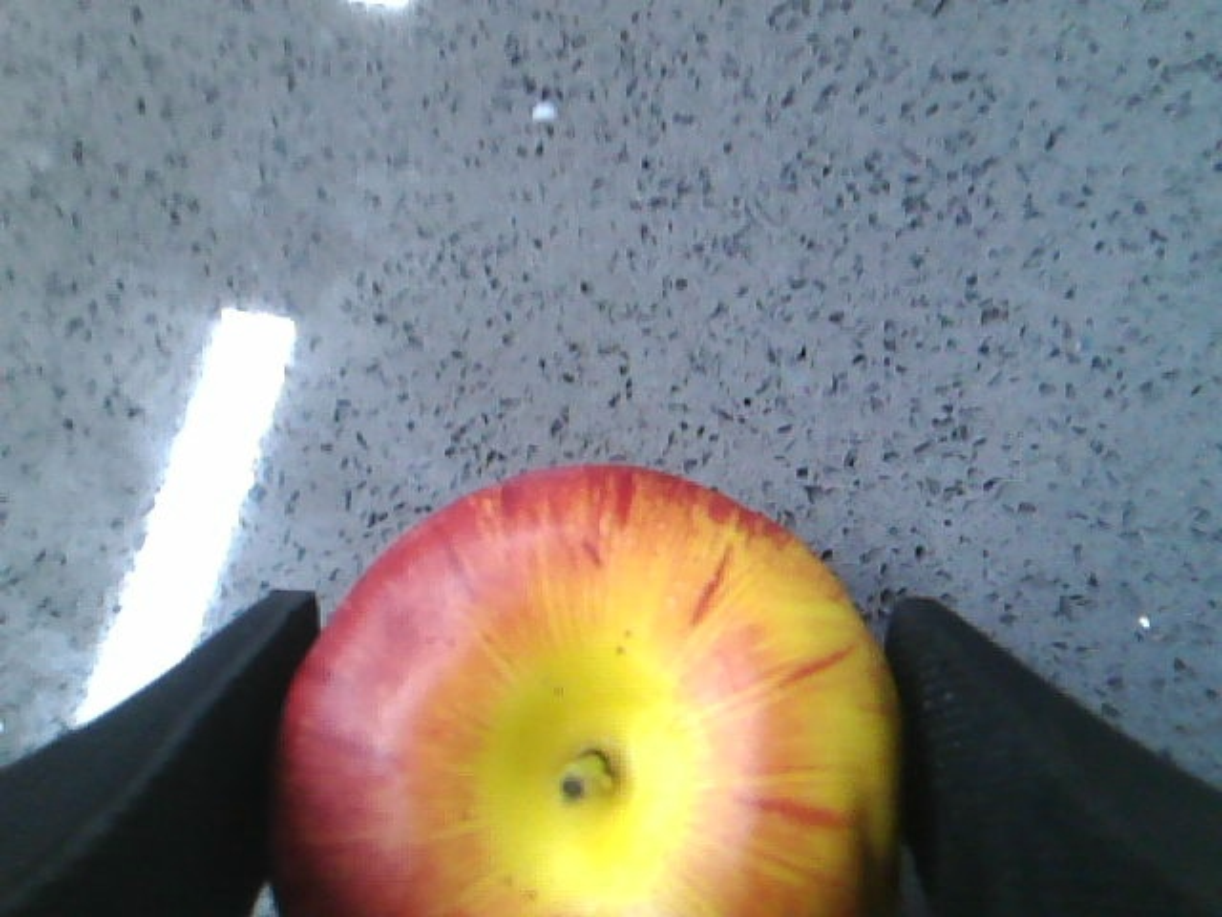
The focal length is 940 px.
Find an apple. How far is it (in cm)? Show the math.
Position in the image: (596, 698)
Opposite edges: (291, 691), (894, 691)
Size in pixels = 894 - 291 = 603 px
Actual size ≈ 6.6 cm
Distance from the camera = focal length * actual size / size in pixels = 940 * 6.6 / 603 = 10.3 cm
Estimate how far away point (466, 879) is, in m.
0.09
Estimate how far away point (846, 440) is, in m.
0.17
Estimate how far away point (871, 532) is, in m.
0.16
